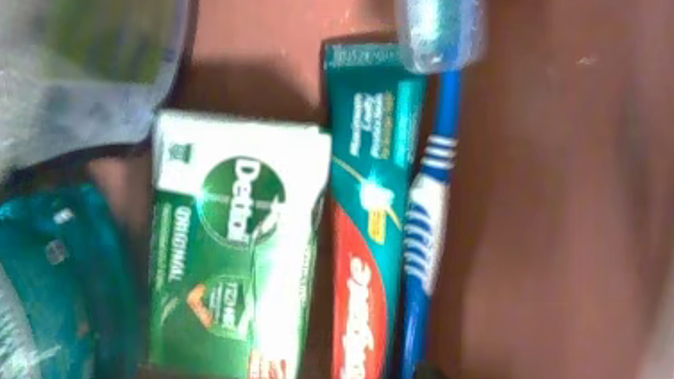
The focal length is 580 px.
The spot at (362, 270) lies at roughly 190 mm from the camera.
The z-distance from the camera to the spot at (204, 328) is 184 mm.
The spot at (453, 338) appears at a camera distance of 214 mm.
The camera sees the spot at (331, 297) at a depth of 212 mm.
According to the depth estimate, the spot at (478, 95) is 201 mm from the camera.
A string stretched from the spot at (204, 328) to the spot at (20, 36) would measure 111 mm.
